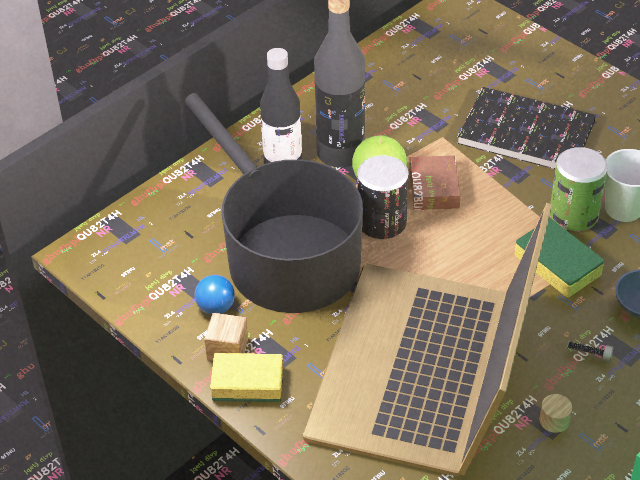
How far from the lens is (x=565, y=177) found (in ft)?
6.553

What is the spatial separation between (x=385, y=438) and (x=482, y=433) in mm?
162

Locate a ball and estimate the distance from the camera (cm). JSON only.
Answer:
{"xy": [214, 294], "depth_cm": 193.0}

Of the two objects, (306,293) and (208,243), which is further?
(208,243)

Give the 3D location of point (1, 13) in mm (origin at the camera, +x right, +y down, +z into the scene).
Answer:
(-659, -469, 2859)

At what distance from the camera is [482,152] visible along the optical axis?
2.189 meters

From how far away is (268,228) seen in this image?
2079 millimetres

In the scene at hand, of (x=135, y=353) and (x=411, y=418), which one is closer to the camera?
(x=411, y=418)

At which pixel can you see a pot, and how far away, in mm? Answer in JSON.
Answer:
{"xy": [288, 227], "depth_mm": 2079}

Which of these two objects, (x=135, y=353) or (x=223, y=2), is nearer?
(x=135, y=353)

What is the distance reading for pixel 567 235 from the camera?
2018 millimetres

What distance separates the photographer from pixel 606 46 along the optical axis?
12.145 ft

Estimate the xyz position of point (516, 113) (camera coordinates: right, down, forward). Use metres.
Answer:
(0.317, -0.204, 2.227)

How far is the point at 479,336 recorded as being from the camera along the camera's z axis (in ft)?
6.289

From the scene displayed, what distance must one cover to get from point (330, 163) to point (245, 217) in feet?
0.638

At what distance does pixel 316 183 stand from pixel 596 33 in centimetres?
191.8

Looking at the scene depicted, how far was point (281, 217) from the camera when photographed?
2.094 metres

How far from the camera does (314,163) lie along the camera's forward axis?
2.015 metres

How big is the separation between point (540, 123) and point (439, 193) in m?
0.241
